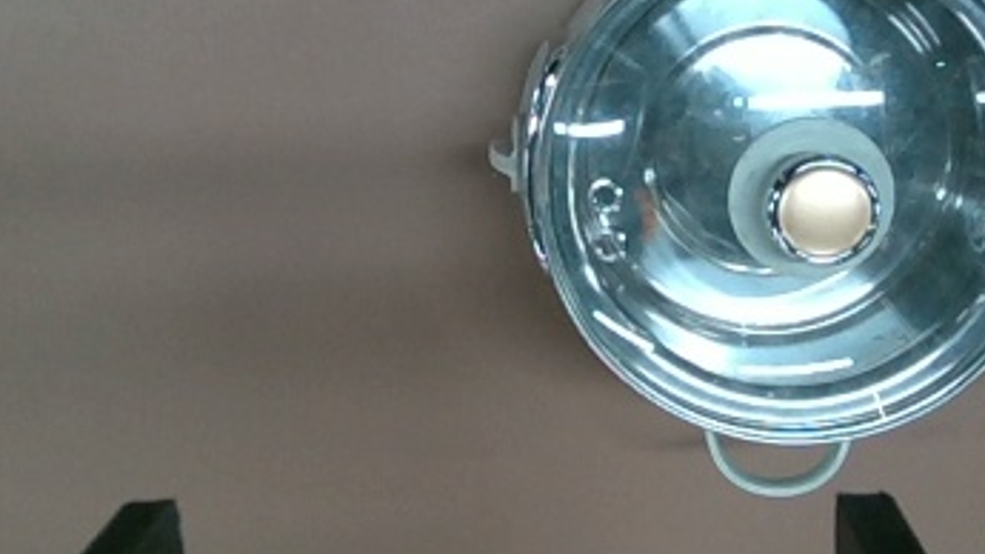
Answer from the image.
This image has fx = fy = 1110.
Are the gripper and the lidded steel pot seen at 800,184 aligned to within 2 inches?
No.
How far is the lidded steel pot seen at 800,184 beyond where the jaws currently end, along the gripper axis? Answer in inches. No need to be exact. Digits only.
11
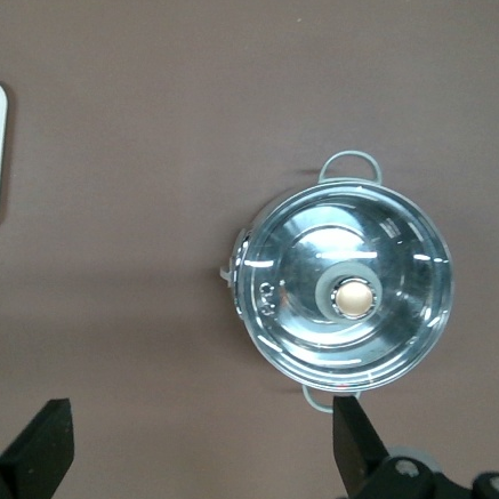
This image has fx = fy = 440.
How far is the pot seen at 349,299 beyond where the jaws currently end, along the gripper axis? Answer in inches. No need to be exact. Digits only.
11
